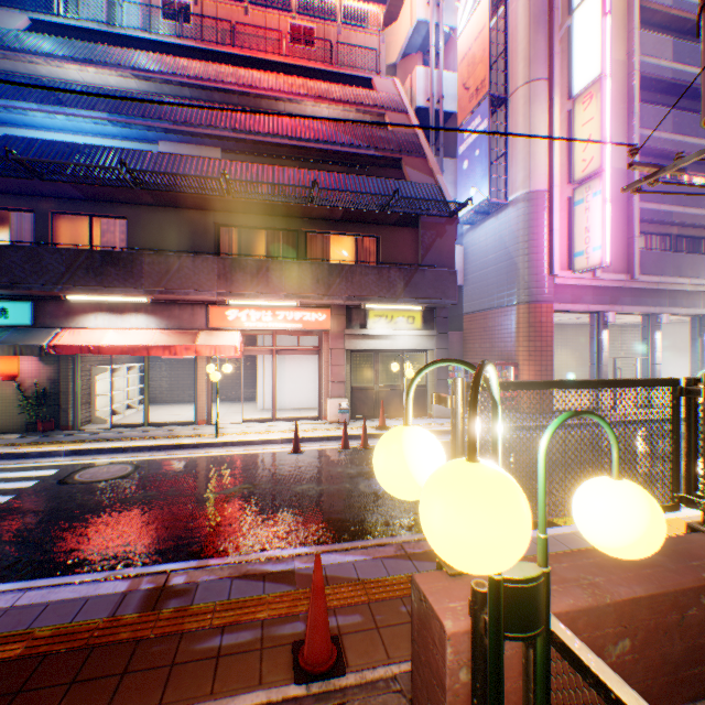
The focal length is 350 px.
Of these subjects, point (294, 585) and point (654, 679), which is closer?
point (654, 679)

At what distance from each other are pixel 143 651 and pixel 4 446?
9.82 meters

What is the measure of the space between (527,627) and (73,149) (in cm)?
1486

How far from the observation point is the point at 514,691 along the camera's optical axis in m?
1.99

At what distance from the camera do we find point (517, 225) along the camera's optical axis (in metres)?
14.8

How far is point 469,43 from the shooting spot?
16.6m

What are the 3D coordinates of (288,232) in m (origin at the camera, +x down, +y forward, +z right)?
(-4.34, 12.80, -2.34)

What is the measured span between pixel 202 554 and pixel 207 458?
4.57 meters

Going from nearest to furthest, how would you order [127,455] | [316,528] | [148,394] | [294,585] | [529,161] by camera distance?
[294,585], [316,528], [127,455], [148,394], [529,161]

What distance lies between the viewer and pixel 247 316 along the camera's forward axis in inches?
467

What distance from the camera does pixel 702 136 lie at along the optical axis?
1591cm

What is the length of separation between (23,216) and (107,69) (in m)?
7.28

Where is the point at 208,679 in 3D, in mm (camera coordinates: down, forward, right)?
(2494, 2691, -1098)

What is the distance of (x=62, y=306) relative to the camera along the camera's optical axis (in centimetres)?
1075

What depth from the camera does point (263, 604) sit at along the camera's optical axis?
11.4ft

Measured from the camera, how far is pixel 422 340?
1313 cm

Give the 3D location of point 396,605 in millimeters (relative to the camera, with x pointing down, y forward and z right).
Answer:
(2493, 3477, 429)

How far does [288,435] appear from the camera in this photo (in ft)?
34.7

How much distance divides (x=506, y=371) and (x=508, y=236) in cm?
588

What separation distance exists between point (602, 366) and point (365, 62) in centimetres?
1872

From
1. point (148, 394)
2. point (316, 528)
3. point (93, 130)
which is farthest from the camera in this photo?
point (93, 130)

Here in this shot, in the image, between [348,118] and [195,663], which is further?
[348,118]
